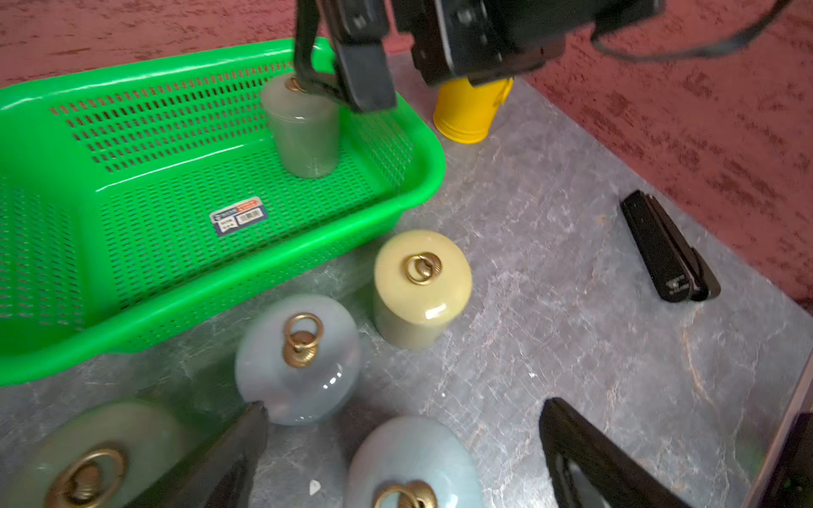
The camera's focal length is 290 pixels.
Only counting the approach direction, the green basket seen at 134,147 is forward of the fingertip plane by 27.0 cm.
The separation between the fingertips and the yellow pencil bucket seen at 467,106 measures 40.3 cm.
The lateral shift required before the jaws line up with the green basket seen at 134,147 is 29.9 cm left.
